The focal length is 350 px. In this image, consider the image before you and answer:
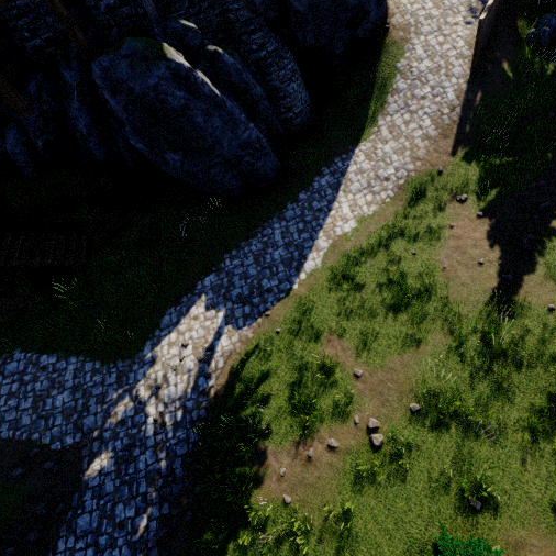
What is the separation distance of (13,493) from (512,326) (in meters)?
15.1

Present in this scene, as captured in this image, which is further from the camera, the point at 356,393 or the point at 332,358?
the point at 332,358

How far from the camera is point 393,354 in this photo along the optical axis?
980 cm

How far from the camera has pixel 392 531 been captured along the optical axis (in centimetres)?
759

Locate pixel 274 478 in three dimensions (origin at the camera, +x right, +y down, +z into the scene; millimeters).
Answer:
(-80, 5219, 8921)

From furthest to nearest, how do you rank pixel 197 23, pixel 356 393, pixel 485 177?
pixel 197 23 > pixel 485 177 > pixel 356 393

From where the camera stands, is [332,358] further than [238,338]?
No

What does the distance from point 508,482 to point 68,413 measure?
12670 mm

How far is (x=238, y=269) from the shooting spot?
1322cm

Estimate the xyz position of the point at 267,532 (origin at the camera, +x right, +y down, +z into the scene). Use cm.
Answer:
(-23, 610, 819)

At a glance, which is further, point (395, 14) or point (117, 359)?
point (395, 14)

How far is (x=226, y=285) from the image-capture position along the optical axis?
511 inches

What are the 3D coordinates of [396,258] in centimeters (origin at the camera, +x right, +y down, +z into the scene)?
(397, -62, 1155)

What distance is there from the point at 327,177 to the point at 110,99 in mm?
8226

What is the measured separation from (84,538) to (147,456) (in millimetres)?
2439

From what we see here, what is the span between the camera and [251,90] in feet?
46.1

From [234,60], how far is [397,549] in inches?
613

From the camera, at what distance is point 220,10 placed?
13.7 meters

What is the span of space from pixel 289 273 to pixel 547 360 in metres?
7.90

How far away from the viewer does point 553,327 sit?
8781 millimetres

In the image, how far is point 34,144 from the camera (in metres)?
14.8

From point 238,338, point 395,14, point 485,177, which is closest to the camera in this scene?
point 238,338

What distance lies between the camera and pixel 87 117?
14716 mm
